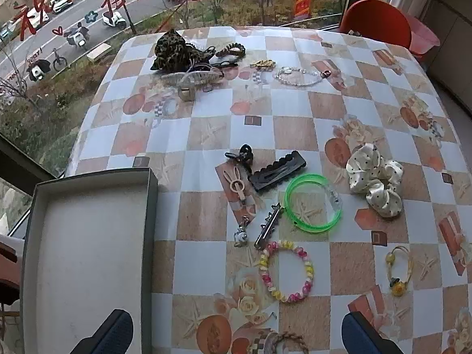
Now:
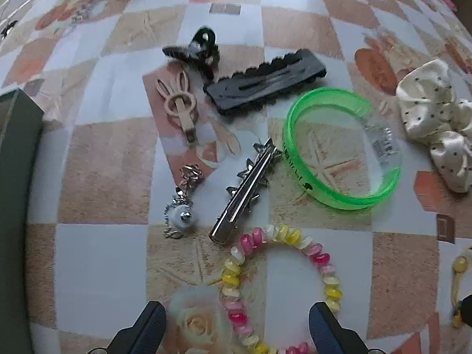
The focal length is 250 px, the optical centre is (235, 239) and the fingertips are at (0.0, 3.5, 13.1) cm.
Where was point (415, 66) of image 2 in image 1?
[363, 143]
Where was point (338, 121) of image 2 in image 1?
[312, 189]
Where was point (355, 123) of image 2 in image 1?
[321, 189]
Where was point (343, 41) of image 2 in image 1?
[319, 136]
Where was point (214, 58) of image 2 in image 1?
[250, 159]
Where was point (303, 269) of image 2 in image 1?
[295, 259]
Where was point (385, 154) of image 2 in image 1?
[335, 204]
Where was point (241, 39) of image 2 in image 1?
[263, 145]
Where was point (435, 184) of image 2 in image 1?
[371, 215]
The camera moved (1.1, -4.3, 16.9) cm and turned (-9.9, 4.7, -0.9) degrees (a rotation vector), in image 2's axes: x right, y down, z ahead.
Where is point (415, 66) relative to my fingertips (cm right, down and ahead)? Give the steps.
Same point in image 1: (363, 143)
Lens distortion: too large to triangulate
Depth ~ 14.8 cm
Right of the camera ~ 17.3 cm
Down from the camera ~ -16.7 cm
Offset = (right, down, depth) - fingertips = (17.3, -16.7, 14.8) - (0.0, 3.5, 13.1) = (17.3, -20.2, 1.7) cm
Is that point where the fingertips would close? no
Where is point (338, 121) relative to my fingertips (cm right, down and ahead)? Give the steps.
Same point in image 1: (312, 189)
Lens distortion: too large to triangulate
Depth ~ 13.8 cm
Right of the camera ~ 6.6 cm
Down from the camera ~ -7.7 cm
Offset = (right, down, depth) - fingertips = (6.6, -7.7, 13.8) - (0.0, 3.5, 13.1) = (6.6, -11.2, 0.7) cm
Is that point where the fingertips would close? no
